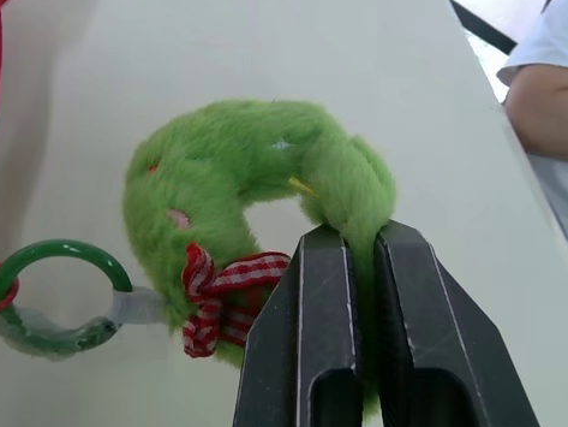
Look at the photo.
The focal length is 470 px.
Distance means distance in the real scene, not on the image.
Measure the spot at (195, 148) to the spot at (551, 87), straight line. 640mm
Measure the spot at (442, 315) to the spot at (178, 199), straight line. 58mm
Measure the spot at (57, 187) to the spot at (36, 339), straight line. 51mm
camera distance: the spot at (551, 87) less than the spot at (442, 315)? no
depth of the spot at (252, 166) 105mm
Given the spot at (57, 187) and the spot at (36, 339), return the one closer to the camera. the spot at (36, 339)
Camera distance of the spot at (178, 199)? 98mm
